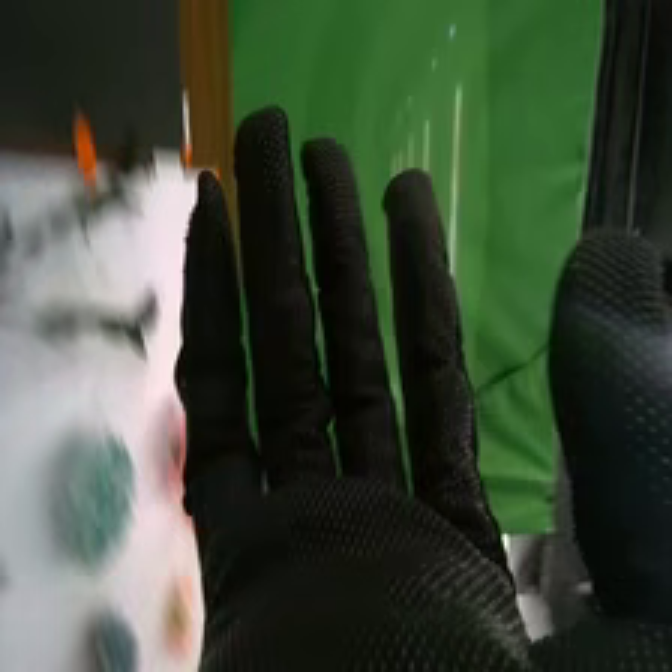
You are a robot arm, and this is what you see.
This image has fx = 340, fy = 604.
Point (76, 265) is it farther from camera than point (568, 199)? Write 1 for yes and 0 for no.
0
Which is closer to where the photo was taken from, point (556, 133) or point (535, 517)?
Point (556, 133)
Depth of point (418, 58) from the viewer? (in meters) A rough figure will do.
About 1.2 m
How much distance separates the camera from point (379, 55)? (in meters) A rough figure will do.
About 1.2 m
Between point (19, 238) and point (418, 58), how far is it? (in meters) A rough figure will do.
About 1.3 m
